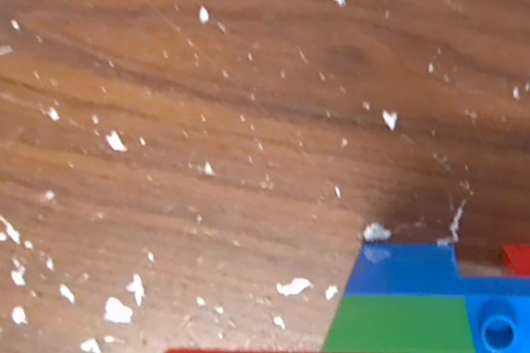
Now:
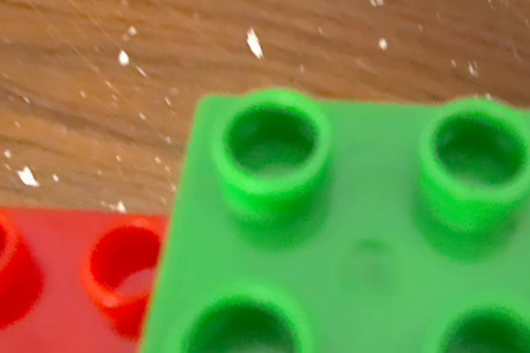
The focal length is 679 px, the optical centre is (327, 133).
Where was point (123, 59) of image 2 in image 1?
[203, 16]
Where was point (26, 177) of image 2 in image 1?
[114, 142]
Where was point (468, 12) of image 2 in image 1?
out of view
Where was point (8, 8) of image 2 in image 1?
out of view
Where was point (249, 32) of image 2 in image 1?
out of view
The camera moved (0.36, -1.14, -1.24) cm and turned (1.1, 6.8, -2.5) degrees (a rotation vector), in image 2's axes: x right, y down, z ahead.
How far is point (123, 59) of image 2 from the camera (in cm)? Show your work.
Match in image 1: (203, 16)
Lens distortion: small, but non-square pixels can throw off triangulation
Depth ~ 24.3 cm
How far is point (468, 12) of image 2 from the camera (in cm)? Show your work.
Match in image 1: out of view, so can't triangulate
Depth ~ 24.1 cm
